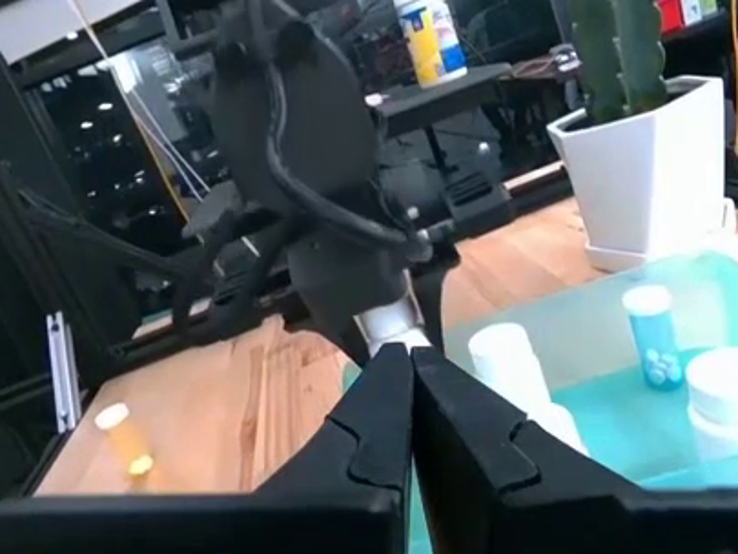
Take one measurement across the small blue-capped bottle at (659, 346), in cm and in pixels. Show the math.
Physical span ≈ 6.8 cm
Opposite edges: (643, 285), (671, 389)
Apparent span = √((671 - 643)² + (389 - 285)²) = 108 px
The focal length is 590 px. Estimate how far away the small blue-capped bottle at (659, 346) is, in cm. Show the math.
Depth = focal length · physical span / apparent span = 590 · 6.8 / 108 = 37.1 cm
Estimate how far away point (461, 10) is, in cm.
344.5
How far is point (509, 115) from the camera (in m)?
3.44
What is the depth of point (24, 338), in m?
2.55
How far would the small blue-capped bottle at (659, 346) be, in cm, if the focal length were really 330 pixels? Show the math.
Depth = focal length · physical span / apparent span = 330 · 6.8 / 108 = 20.8 cm
